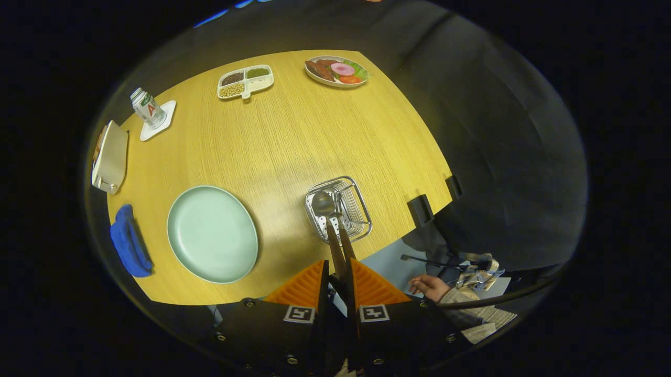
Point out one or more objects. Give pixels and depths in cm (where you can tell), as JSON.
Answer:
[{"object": "blue cloth", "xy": [128, 242]}, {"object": "white coaster", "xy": [163, 116]}, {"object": "food plate", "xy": [336, 71], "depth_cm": 41.0}]

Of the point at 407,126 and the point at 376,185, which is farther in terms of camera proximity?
the point at 407,126

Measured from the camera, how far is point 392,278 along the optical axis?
1.13m

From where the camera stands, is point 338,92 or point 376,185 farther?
point 338,92

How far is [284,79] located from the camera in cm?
37.9

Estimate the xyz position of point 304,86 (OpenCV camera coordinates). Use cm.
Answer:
(-10.6, -35.5, 39.4)

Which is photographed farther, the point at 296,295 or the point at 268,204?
the point at 268,204

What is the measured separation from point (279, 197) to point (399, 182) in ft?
0.92

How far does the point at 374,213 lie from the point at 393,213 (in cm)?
5.1

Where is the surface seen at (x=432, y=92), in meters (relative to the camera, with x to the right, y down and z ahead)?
(0.380, -0.467, 0.494)

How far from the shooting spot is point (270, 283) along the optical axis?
0.844 feet

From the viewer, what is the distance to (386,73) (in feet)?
1.87

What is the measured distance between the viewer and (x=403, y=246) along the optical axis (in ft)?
4.00

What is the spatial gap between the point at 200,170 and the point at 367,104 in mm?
491

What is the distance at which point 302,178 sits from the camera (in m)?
0.33

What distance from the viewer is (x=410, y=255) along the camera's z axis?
1.19m

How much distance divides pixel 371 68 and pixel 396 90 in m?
0.18

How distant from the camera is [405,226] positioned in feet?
1.24
